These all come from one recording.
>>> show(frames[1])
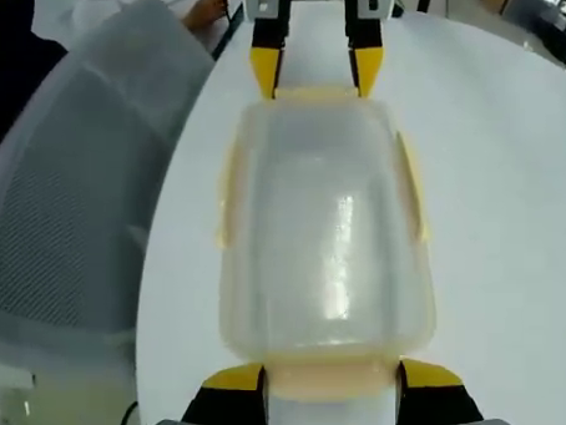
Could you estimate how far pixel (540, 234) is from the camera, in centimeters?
18.1 centimeters
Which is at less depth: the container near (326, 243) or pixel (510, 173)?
the container near (326, 243)
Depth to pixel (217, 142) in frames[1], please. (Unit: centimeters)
27.6 centimeters
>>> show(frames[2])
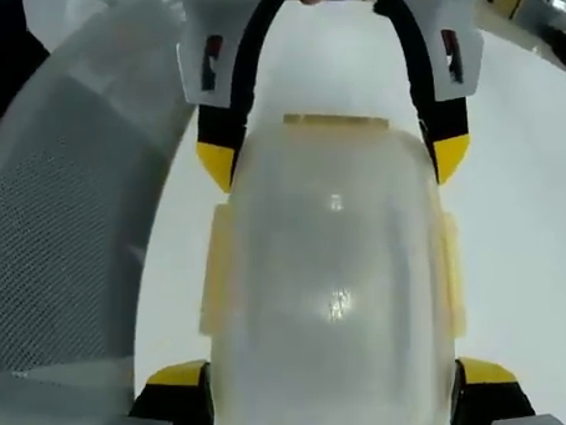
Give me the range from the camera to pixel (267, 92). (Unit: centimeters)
27.3 centimeters
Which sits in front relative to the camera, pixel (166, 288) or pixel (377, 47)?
pixel (166, 288)
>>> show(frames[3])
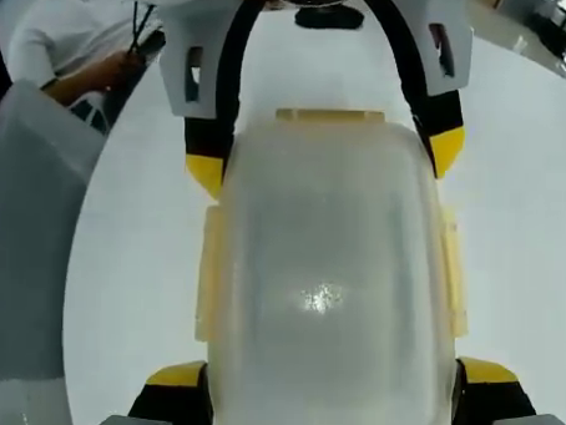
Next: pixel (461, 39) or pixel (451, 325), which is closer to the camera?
pixel (461, 39)
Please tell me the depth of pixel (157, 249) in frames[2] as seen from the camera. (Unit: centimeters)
21.0 centimeters
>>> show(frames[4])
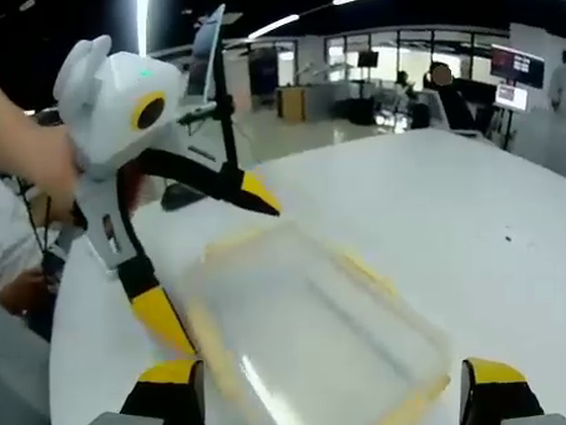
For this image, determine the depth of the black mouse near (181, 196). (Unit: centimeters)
45.9 centimeters
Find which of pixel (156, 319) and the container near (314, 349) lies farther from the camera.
the container near (314, 349)
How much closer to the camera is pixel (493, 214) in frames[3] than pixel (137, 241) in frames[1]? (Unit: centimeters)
7.6 centimeters
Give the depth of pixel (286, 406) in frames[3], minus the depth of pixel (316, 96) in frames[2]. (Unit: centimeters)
-16.8 centimeters
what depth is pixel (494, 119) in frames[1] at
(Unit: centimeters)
25.5 centimeters
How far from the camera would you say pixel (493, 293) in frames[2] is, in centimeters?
15.3 centimeters
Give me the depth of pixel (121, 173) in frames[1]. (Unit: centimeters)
24.7 centimeters
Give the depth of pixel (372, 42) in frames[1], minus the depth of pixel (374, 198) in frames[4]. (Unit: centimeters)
-25.6 centimeters
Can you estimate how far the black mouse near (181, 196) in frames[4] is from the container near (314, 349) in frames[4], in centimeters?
36.7 centimeters
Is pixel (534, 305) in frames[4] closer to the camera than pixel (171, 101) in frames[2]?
yes
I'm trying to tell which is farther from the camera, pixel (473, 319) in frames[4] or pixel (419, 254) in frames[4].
pixel (419, 254) in frames[4]
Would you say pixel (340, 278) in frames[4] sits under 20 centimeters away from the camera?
no
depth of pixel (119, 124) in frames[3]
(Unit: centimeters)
28.0 centimeters
